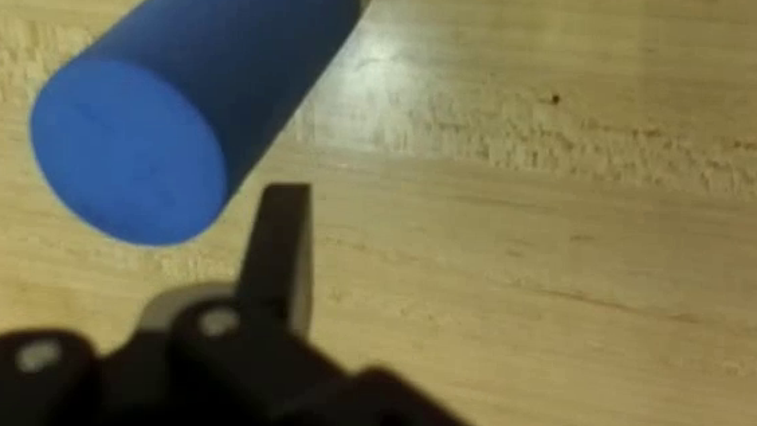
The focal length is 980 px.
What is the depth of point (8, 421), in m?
0.095
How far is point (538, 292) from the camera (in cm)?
24.8
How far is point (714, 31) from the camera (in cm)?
20.6
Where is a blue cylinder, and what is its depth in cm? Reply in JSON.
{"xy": [165, 109], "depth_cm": 15.9}
